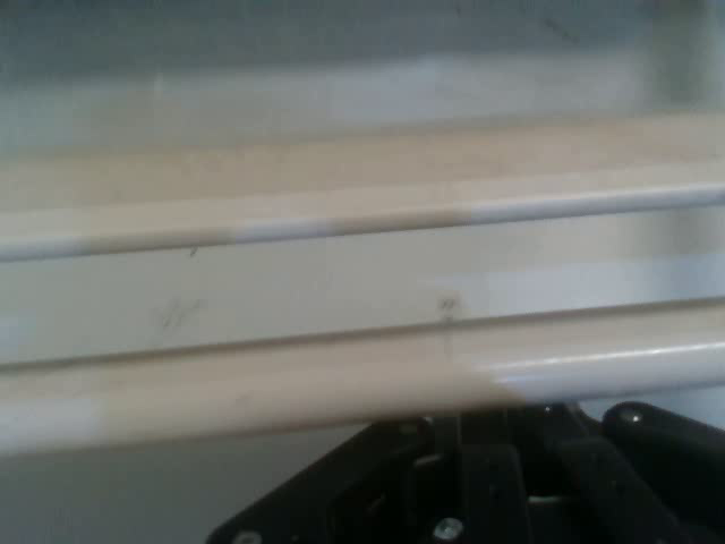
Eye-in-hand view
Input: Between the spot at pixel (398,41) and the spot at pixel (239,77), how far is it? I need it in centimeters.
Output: Roughly 6.8 centimeters.
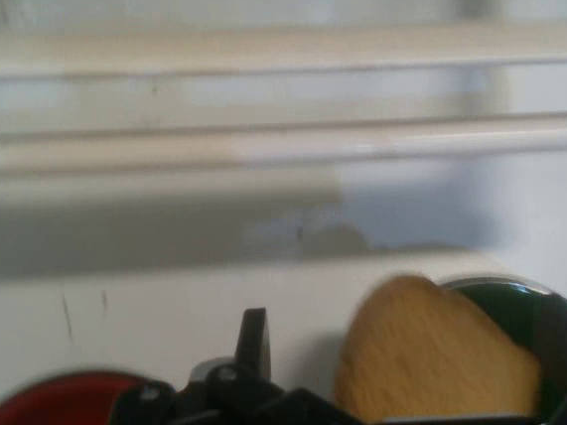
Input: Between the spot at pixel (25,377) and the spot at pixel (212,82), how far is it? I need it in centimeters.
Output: Roughly 24.1 centimeters.
